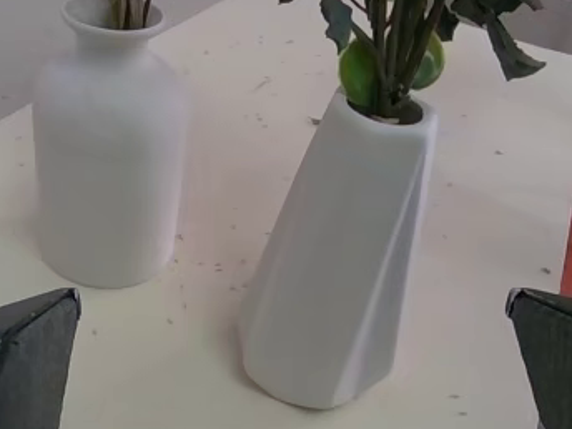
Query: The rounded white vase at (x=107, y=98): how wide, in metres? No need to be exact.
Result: Around 0.07m, I'd say.
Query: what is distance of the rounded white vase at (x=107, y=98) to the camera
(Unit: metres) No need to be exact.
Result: Its depth is about 0.29m.
